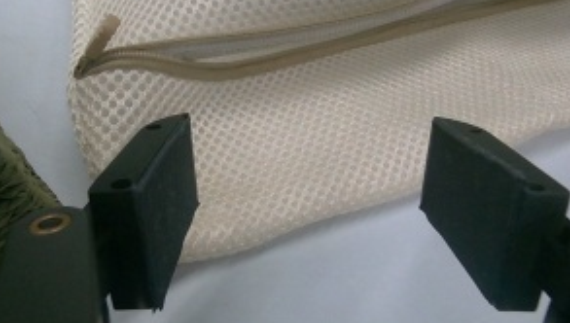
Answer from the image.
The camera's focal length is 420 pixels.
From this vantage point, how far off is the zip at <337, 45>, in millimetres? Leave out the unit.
193
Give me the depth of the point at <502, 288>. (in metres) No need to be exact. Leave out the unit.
0.08
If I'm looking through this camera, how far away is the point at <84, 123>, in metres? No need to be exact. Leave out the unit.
0.15
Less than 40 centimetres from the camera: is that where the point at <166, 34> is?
yep
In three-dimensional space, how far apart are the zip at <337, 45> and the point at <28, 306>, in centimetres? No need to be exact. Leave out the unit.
17
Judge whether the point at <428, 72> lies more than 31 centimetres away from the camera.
nope
